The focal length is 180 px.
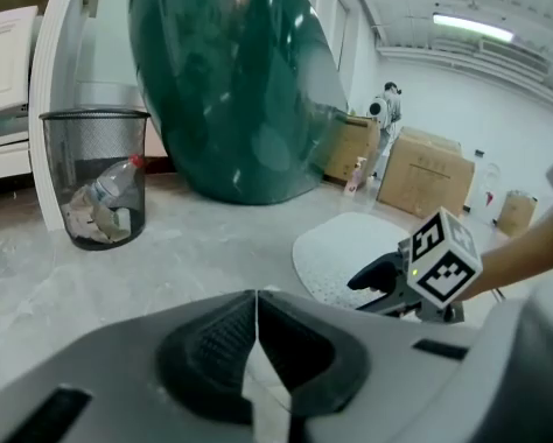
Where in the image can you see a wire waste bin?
(96, 176)

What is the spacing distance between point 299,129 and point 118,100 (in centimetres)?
76.9

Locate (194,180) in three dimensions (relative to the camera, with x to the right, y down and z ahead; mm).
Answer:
(-273, -136, 536)

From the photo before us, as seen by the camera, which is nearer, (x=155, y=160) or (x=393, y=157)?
(x=155, y=160)

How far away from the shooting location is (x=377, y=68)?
2.507m

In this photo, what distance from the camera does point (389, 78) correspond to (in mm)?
2547

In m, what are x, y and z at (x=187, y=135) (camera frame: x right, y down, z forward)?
(-0.243, -0.234, 0.411)

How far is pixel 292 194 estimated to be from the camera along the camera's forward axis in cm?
73.9

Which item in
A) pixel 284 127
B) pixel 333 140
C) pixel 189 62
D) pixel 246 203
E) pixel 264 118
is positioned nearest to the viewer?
pixel 189 62

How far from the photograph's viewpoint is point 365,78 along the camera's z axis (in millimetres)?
2242

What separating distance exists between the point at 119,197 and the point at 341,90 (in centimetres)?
91.8

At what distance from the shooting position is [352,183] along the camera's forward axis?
3.412 feet

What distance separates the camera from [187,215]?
46.2cm

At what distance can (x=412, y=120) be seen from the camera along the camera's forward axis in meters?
2.617

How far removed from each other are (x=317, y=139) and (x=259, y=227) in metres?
0.466

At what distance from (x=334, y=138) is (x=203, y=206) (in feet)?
2.653

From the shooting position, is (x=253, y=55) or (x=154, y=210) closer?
(x=253, y=55)

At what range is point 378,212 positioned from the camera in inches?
34.41
